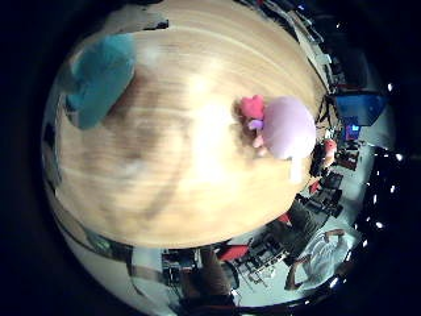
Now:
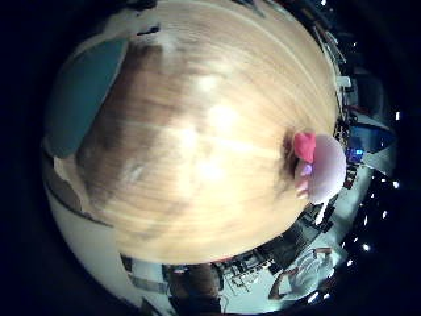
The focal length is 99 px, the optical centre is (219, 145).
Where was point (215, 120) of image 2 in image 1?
[171, 99]
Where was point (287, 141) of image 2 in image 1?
[239, 108]
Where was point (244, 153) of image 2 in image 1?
[196, 118]
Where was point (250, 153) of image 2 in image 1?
[201, 118]
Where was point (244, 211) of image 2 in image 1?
[213, 173]
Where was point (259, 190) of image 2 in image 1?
[222, 151]
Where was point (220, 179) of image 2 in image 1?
[181, 139]
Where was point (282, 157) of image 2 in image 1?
[237, 122]
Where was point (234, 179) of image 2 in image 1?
[193, 139]
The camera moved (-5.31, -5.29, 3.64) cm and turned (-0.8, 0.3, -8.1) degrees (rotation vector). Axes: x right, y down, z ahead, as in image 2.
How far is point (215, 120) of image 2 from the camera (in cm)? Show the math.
Same point in image 1: (171, 99)
Lens distortion: too large to triangulate
Depth by eye ≈ 8.2 cm
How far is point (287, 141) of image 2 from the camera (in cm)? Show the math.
Same point in image 1: (239, 108)
Lens distortion: too large to triangulate
Depth by eye ≈ 12.1 cm
